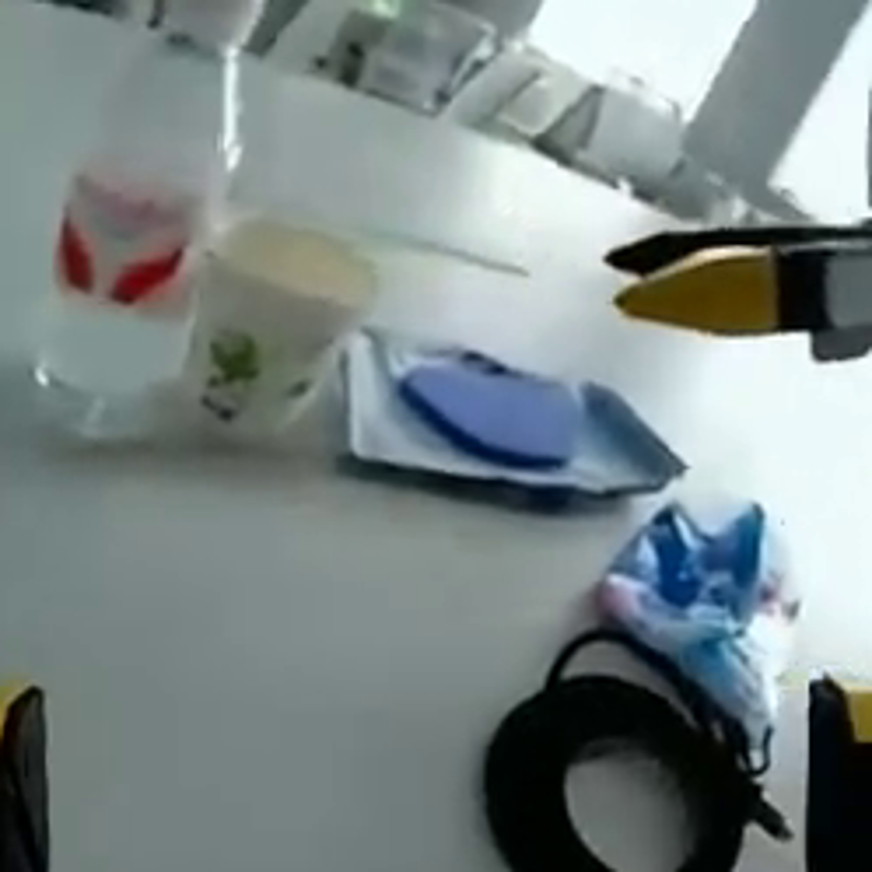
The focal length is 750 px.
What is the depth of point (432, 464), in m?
0.346
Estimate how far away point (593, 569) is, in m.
0.347
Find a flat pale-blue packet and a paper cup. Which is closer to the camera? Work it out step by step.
Flat pale-blue packet: at (499, 414), depth ≈ 40.9 cm
Paper cup: at (274, 323), depth ≈ 27.5 cm
Compare the depths: 27.5 < 40.9
Closer: paper cup
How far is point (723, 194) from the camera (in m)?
2.194
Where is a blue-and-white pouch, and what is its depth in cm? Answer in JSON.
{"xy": [702, 586], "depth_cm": 35.1}
